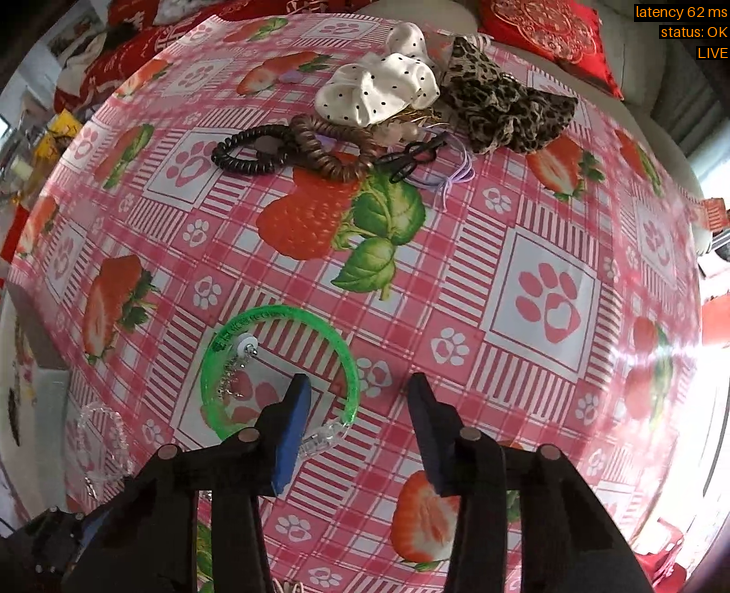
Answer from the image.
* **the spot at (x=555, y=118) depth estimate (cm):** 13
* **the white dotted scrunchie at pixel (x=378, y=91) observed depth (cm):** 13
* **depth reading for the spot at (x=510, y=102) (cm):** 12
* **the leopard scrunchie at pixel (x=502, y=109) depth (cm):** 13
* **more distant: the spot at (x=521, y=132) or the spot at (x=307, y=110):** spot at (x=307, y=110)
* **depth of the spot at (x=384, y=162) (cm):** 15
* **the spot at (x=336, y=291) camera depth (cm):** 14
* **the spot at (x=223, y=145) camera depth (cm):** 15
